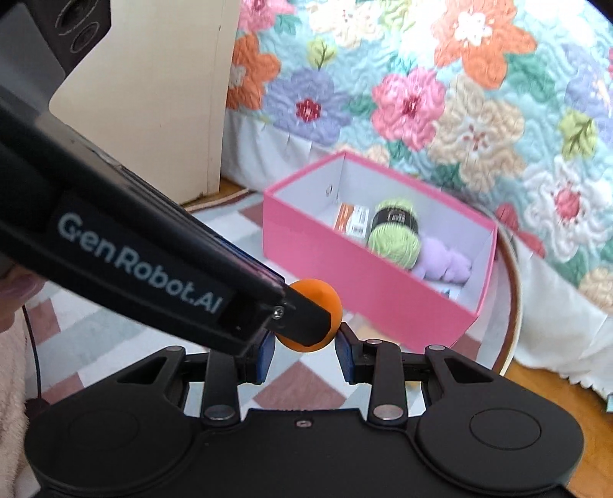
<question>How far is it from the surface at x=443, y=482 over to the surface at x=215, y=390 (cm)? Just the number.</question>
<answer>6</answer>
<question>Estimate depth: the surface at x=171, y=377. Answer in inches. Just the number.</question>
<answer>3</answer>
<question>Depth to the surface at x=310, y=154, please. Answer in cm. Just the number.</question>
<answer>50</answer>
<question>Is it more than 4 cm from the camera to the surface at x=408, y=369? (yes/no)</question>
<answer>yes</answer>
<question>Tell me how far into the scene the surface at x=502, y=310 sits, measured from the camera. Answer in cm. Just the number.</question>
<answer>35</answer>
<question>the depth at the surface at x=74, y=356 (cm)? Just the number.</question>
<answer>22</answer>
